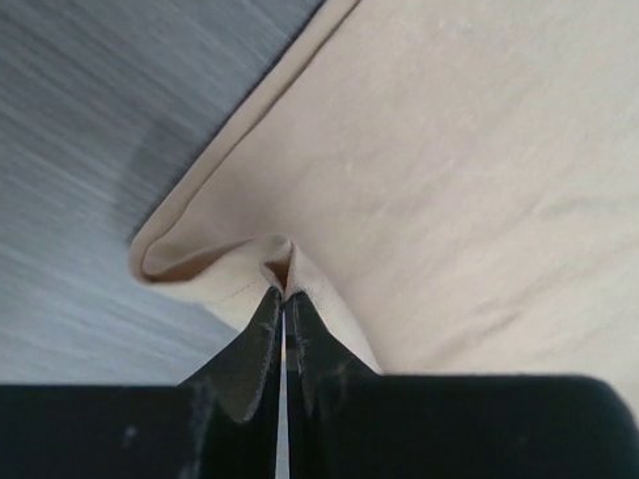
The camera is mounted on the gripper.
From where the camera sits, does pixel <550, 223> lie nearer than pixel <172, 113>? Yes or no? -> no
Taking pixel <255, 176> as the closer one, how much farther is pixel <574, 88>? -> about 5.9 centimetres
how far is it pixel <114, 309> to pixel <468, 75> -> about 18.8 centimetres
